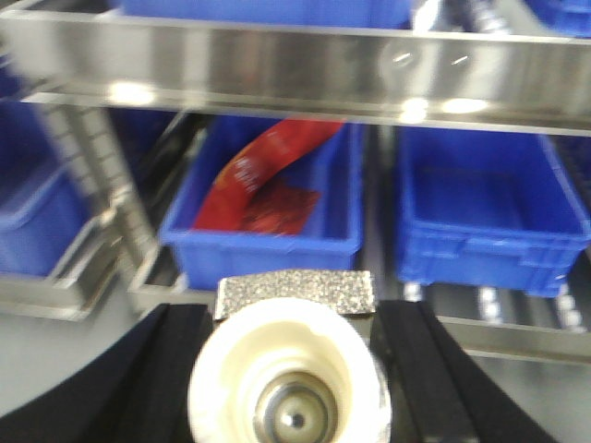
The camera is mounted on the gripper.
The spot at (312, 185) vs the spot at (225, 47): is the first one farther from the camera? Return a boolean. True
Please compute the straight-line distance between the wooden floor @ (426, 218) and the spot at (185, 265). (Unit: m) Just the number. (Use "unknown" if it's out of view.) unknown
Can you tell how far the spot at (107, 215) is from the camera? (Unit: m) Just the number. 0.859
